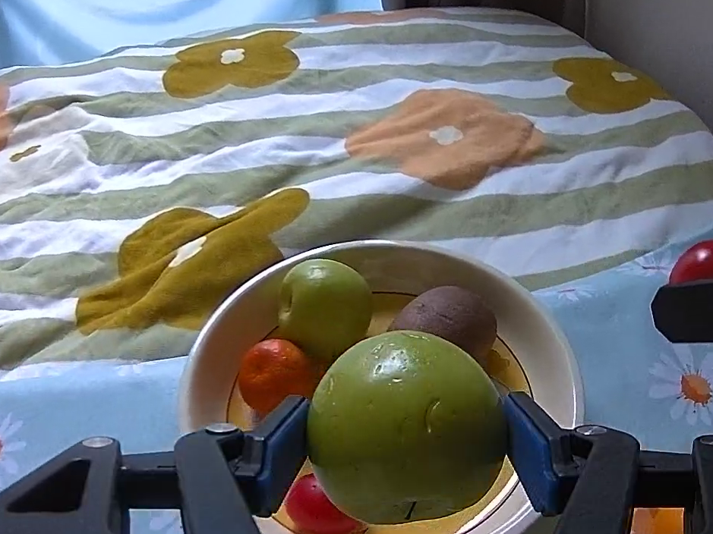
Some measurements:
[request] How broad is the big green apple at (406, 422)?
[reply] 0.046 m
